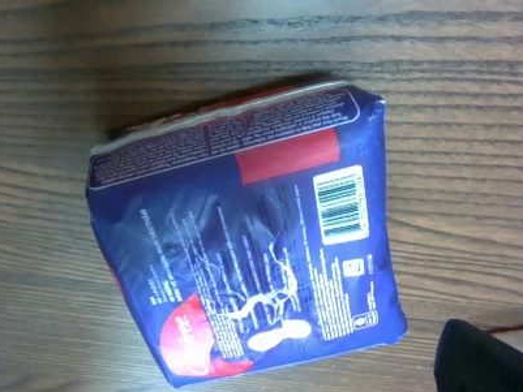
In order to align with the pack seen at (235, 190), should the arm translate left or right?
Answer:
right
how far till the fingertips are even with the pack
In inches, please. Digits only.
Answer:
2.9
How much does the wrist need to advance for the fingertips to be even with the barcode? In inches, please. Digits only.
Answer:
2.9
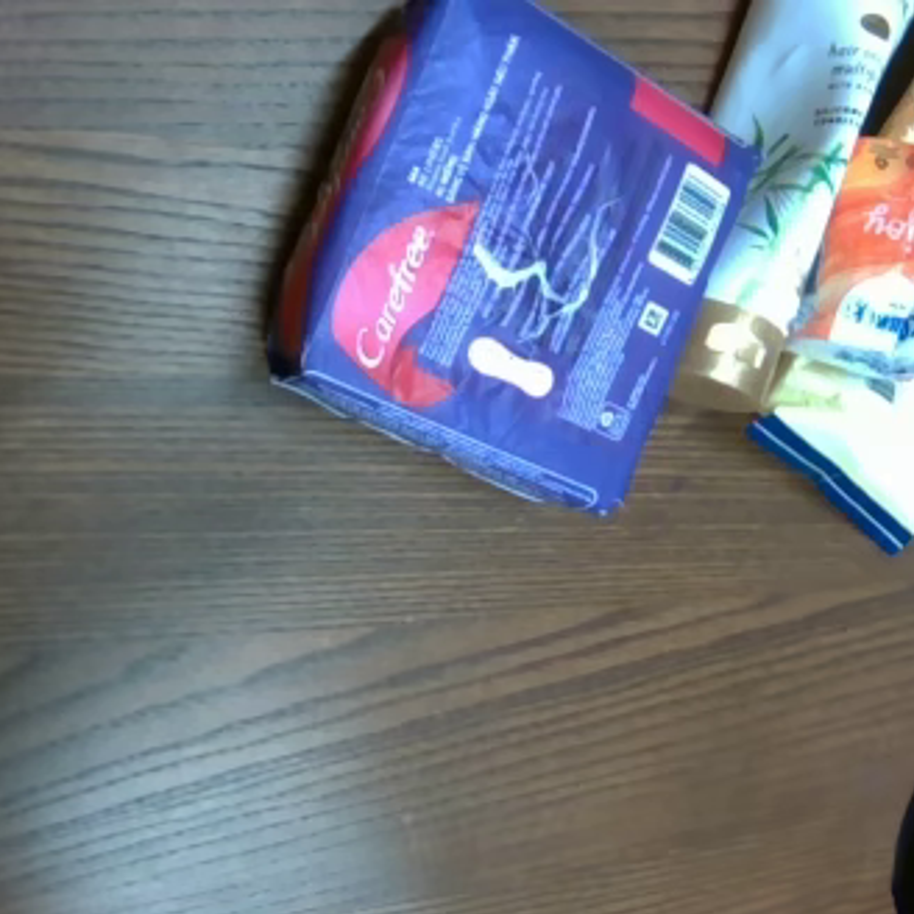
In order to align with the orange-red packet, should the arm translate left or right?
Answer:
right
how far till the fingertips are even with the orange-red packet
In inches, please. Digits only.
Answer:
8.8
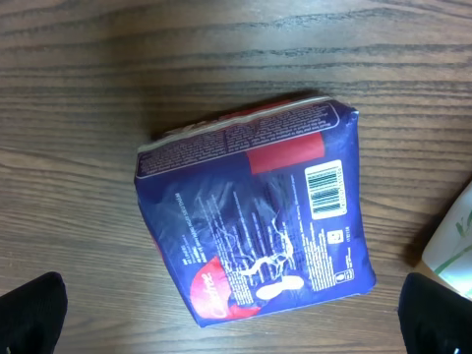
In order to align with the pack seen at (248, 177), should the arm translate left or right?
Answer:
right
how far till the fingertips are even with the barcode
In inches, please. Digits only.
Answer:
2.9
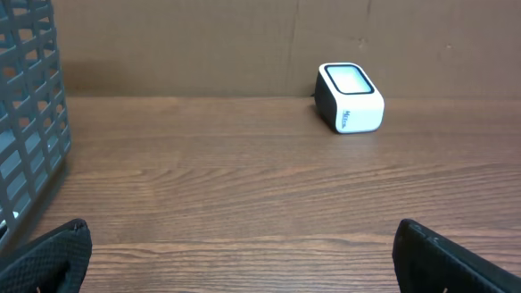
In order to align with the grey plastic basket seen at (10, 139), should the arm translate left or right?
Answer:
left
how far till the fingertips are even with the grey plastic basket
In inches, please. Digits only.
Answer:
6.0
